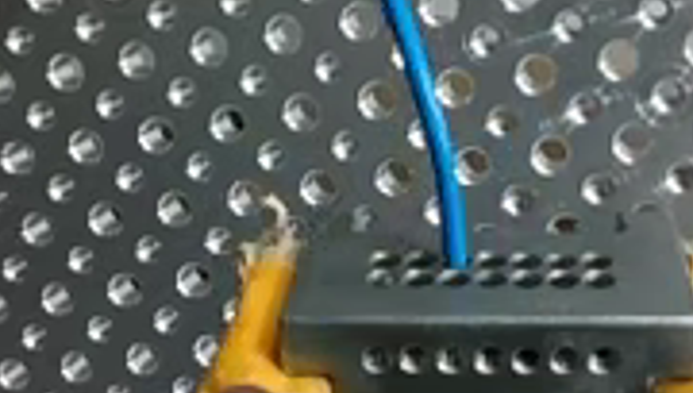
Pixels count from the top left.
- Is the grey connector at (490,306) nearer the camera than the spot at (286,144) is?
- Yes
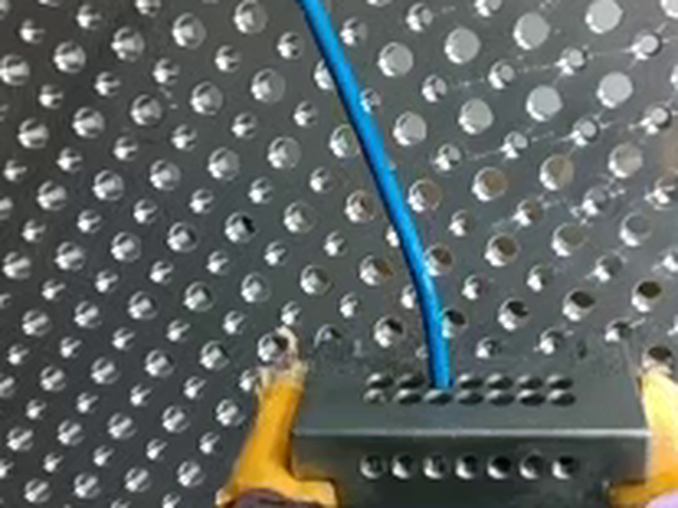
- Is the spot at (152,385) nearer the camera than the dark grey connector at (476,430) is?
- No
